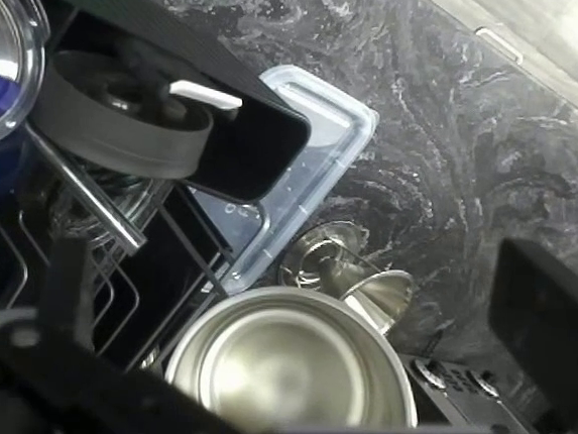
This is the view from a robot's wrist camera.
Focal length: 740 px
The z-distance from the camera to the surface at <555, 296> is 14.8cm.
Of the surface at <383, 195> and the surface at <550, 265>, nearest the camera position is the surface at <550, 265>.
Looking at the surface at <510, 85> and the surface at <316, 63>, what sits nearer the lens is the surface at <316, 63>.
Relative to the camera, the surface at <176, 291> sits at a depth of 47.7cm.
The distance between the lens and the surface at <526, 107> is 81.3cm.
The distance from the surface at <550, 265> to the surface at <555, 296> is 0.7cm.
